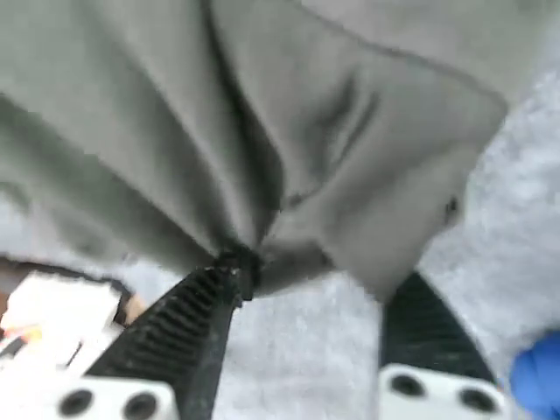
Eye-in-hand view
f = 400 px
Check whether the distance from the camera to the surface at column 332, row 278 exceeds 32 cm. Return JSON.
=> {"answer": false}
Check whether the distance from the camera to the surface at column 114, row 62 exceeds 6.4 cm. Return JSON.
=> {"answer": true}
Check whether the distance from the camera to the surface at column 553, row 95 exceeds 20 cm. Return JSON.
=> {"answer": false}
Check whether the distance from the camera to the surface at column 117, row 132 exceeds 5.2 cm. Return JSON.
=> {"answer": true}
